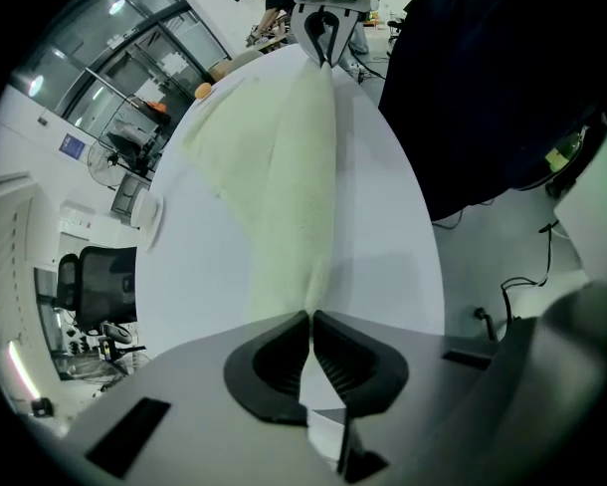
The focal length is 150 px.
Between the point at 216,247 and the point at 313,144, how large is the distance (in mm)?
179

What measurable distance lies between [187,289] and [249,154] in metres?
0.22

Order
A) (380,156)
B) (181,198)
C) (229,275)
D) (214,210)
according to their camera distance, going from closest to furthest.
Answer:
(380,156), (229,275), (214,210), (181,198)

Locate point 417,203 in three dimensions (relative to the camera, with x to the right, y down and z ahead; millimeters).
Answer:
(107, -37, 118)

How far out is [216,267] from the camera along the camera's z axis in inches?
7.18

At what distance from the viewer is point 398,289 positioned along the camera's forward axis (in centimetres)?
11.0

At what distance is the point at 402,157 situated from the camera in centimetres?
13.0

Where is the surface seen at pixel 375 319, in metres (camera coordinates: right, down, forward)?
(0.062, 0.066, 0.114)

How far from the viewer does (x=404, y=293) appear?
0.11m

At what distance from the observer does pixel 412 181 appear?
12.3 centimetres

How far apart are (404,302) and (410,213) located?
79 millimetres

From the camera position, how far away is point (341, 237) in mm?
136

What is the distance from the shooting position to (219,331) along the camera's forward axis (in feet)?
0.53

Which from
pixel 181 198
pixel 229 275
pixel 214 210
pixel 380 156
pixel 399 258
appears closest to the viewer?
pixel 399 258

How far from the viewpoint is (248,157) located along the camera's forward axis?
0.19m

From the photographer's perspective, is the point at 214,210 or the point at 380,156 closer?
the point at 380,156

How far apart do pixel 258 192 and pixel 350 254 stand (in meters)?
0.12

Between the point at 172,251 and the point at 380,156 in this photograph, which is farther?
the point at 172,251

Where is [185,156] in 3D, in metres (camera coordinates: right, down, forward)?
(-0.314, -0.227, 0.305)

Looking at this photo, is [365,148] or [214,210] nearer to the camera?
[365,148]

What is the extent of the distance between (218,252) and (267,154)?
0.473 feet

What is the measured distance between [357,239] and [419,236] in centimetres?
5.6

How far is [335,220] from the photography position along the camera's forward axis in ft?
0.46
